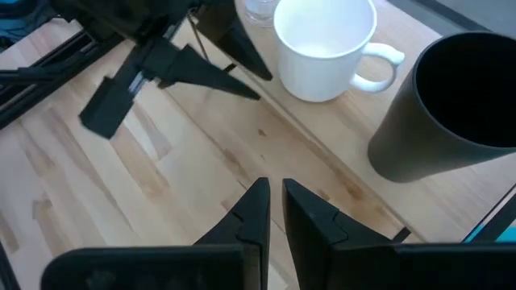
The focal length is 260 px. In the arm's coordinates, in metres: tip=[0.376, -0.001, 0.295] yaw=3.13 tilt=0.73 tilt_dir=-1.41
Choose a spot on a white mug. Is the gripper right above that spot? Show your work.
White mug: pixel (325, 28)
Where the gripper would land: (296, 229)
Offset right in the picture ≈ 0.044 m
Offset up in the picture ≈ 0.185 m
Picture right, in the arm's axes = (cos(yaw), sin(yaw)) = (cos(3.13), sin(3.13)) = (-1.000, 0.012)
Picture up, in the arm's axes = (-sin(yaw), cos(yaw)) = (-0.012, -1.000)
Move = offset right * picture right + offset up * picture up = 0.044 * (-1.000, 0.012) + 0.185 * (-0.012, -1.000) = (-0.046, -0.184) m
Target = tip + move = (0.376, -0.001) + (-0.046, -0.184) = (0.330, -0.185) m
Length of the move = sqrt((-0.046)^2 + (-0.184)^2) = 0.190 m
Lined up (within 0.02 m)? 0.190 >= 0.02, so no
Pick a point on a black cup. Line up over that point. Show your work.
Black cup: pixel (470, 120)
Where the gripper would land: (296, 229)
Offset right in the picture ≈ 0.138 m
Offset up in the picture ≈ 0.066 m
Picture right, in the arm's axes = (cos(yaw), sin(yaw)) = (cos(3.13), sin(3.13)) = (-1.000, 0.012)
Picture up, in the arm's axes = (-sin(yaw), cos(yaw)) = (-0.012, -1.000)
Move = offset right * picture right + offset up * picture up = 0.138 * (-1.000, 0.012) + 0.066 * (-0.012, -1.000) = (-0.139, -0.064) m
Target = tip + move = (0.376, -0.001) + (-0.139, -0.064) = (0.237, -0.065) m
Length of the move = sqrt((-0.139)^2 + (-0.064)^2) = 0.153 m
Lined up already (within 0.02 m)? 0.153 >= 0.02, so no
